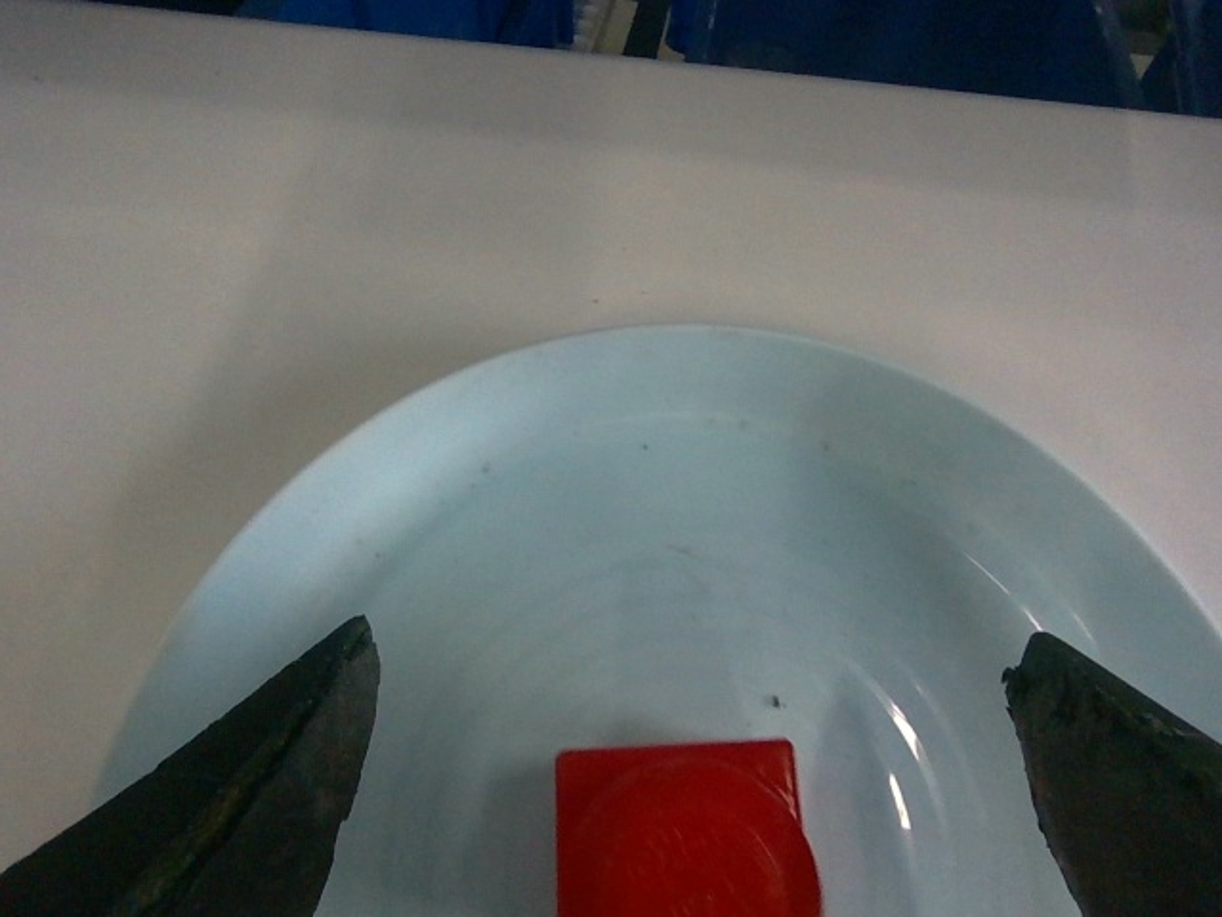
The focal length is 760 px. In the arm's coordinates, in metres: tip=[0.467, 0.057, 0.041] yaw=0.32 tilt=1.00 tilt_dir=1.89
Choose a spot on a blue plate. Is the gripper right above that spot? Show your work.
Blue plate: at (669, 497)
Going straight down, the gripper lands at: (681, 697)
Gap right in the image ~ -0.002 m
Gap up in the image ~ 0.038 m
Image right, in the arm's axes = (cos(yaw), sin(yaw)) = (cos(0.32), sin(0.32)) = (0.949, 0.315)
Image up, in the arm's axes = (-sin(yaw), cos(yaw)) = (-0.315, 0.949)
Move = gap right * image right + gap up * image up = -0.002 * (0.949, 0.315) + 0.038 * (-0.315, 0.949) = (-0.014, 0.035) m
New position = tip + move = (0.467, 0.057) + (-0.014, 0.035) = (0.453, 0.092) m
Distance to move = sqrt((-0.014)**2 + 0.035**2) = 0.038 m
Lined up (within 0.02 m)? 0.038 >= 0.02, so no
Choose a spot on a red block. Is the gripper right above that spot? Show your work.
Red block: at (686, 828)
Going straight down, the gripper lands at: (681, 697)
Gap right in the image ~ -0.002 m
Gap up in the image ~ -0.022 m
Image right, in the arm's axes = (cos(yaw), sin(yaw)) = (cos(0.32), sin(0.32)) = (0.949, 0.315)
Image up, in the arm's axes = (-sin(yaw), cos(yaw)) = (-0.315, 0.949)
Move = gap right * image right + gap up * image up = -0.002 * (0.949, 0.315) + (-0.022) * (-0.315, 0.949) = (0.005, -0.022) m
New position = tip + move = (0.467, 0.057) + (0.005, -0.022) = (0.472, 0.035) m
Distance to move = sqrt(0.005**2 + (-0.022)**2) = 0.023 m
Lined up (within 0.02 m)? 0.023 >= 0.02, so no
